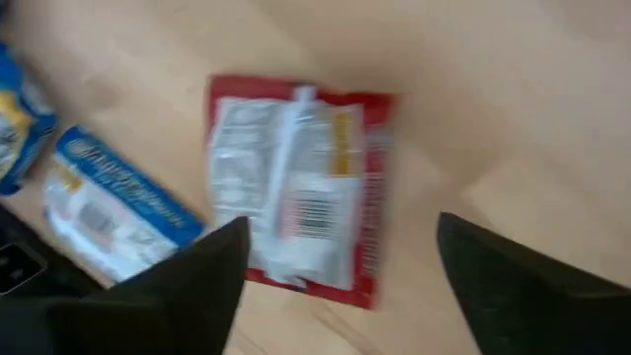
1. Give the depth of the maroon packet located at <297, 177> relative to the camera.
8.2 inches
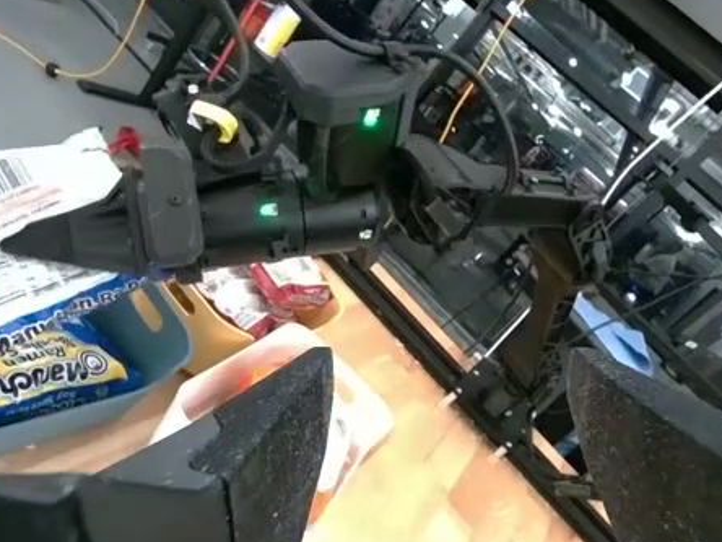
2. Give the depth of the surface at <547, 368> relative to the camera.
28.3 inches
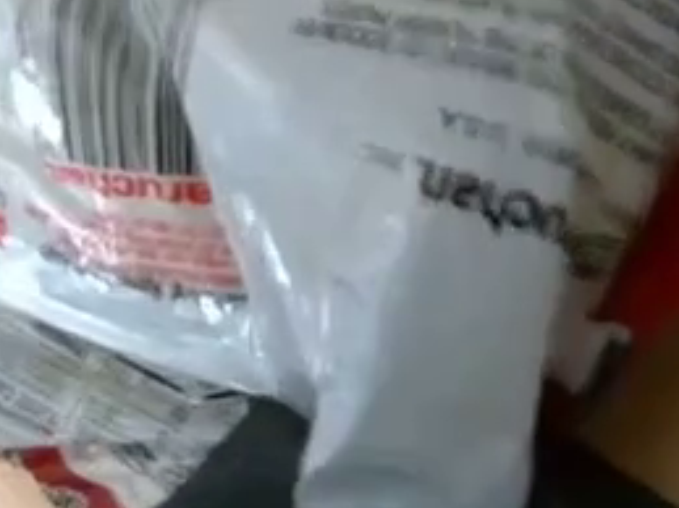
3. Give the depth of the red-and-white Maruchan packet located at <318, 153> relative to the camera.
3.2 inches
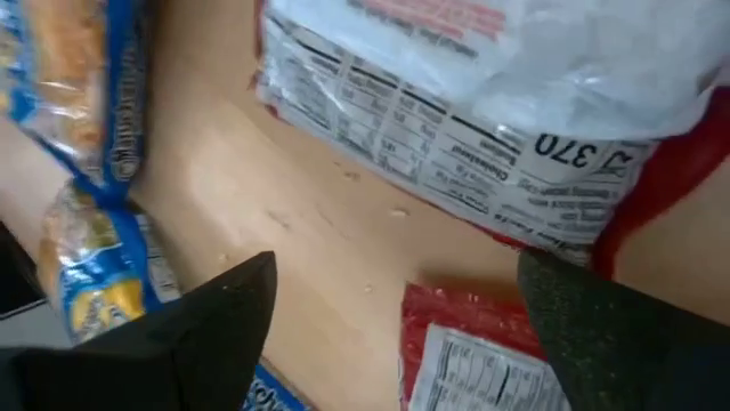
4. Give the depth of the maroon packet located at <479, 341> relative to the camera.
5.0 inches
